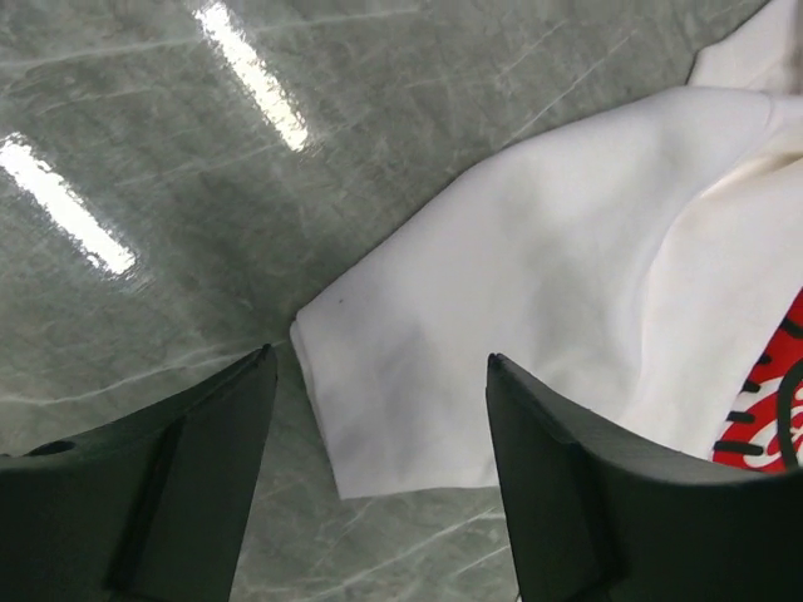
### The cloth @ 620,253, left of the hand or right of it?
right

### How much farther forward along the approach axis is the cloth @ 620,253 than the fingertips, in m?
0.085 m

